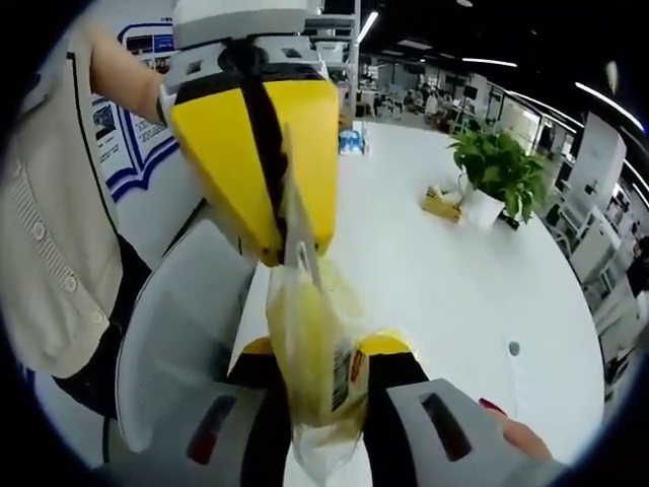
Quick one: depth of the surface at (458,210) in millimeters? Answer in a sentence.
Answer:
From the viewpoint of this photo, the surface at (458,210) is 569 mm away.
Estimate the distance between the camera and the surface at (250,335). In millimeters, please. Answer in a sentence.
Answer:
The depth of the surface at (250,335) is 360 mm.
How far from the camera would you say the surface at (443,128) is in millimeters? Answer in a sentence.
Answer:
The z-distance from the camera to the surface at (443,128) is 4441 mm.
Along the camera's optical axis, how much farther is the surface at (341,215) than the surface at (381,286) in millimeters? Answer in a sentence.
Answer:
Along the optical axis, the surface at (341,215) is offset behind the surface at (381,286) by 170 mm.
Can you tell me which is farther away, the surface at (452,110) or the surface at (311,371)? Answer in a sentence.
Answer:
As for the surface at (452,110) and the surface at (311,371), the farther away is the surface at (452,110).
If I drew a straight line from the surface at (458,210) to the surface at (311,371), how long would it be in millimeters? Answer in a sentence.
Answer:
The surface at (311,371) lies at a distance from the surface at (458,210) of about 670 mm.
What is the direct line distance between the surface at (452,110) and the surface at (381,286) in millimeters? Answer in a sentence.
Answer:
A string stretched from the surface at (452,110) to the surface at (381,286) would measure 5965 mm.
how far between the surface at (341,215) and the surface at (250,335)
In millimeters, please. Answer in a sentence.
Answer:
Between the surface at (341,215) and the surface at (250,335), the distance is 402 mm.
